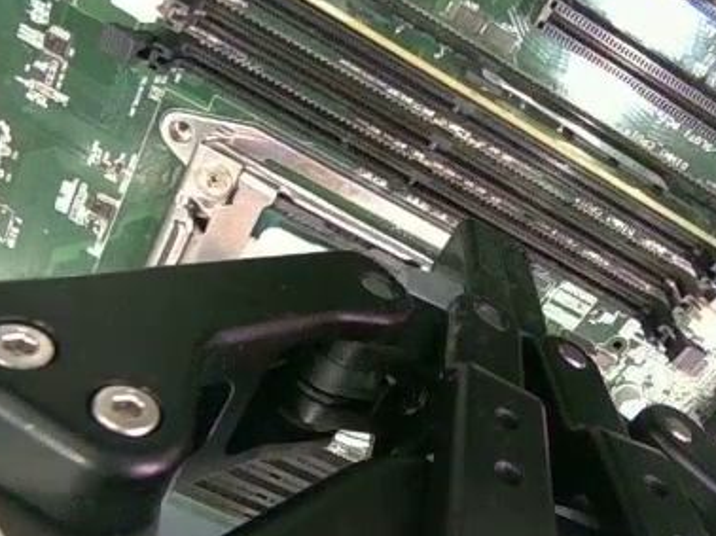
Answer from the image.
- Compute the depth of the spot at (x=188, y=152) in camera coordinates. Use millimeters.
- The distance between the lens and the spot at (x=188, y=152) is 190 mm.
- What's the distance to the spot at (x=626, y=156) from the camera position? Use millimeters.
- From the viewpoint of this photo, the spot at (x=626, y=156) is 177 mm away.
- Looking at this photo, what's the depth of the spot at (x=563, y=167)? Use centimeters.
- The spot at (x=563, y=167) appears at a camera distance of 17.9 cm.
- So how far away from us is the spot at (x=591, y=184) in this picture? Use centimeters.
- Seen from the camera, the spot at (x=591, y=184) lies at a depth of 18.1 cm.
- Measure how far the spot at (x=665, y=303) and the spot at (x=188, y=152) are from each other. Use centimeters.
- Going straight from the spot at (x=665, y=303) to the spot at (x=188, y=152) covers 12.6 cm.
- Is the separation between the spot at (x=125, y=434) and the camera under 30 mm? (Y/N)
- N
